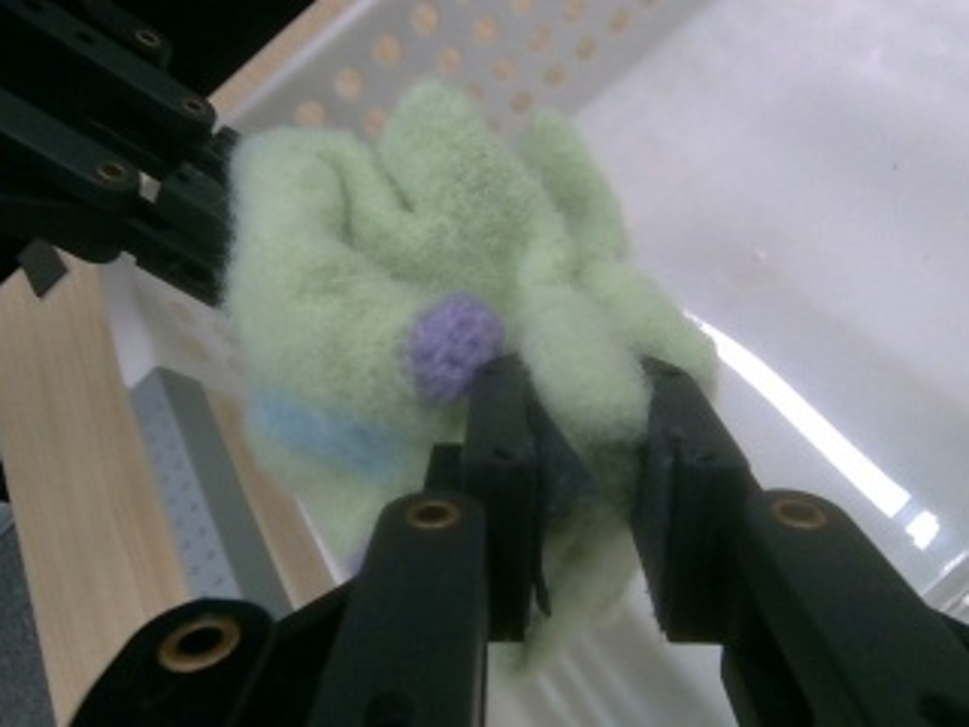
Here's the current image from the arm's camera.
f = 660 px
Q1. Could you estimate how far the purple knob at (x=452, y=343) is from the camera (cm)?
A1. Close to 9 centimetres.

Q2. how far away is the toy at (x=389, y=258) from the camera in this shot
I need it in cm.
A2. It's 11 centimetres away.

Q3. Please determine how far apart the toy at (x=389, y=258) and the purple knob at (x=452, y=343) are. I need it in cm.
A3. Approximately 2 centimetres.

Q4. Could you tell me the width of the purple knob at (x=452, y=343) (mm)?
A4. Maybe 16 millimetres.

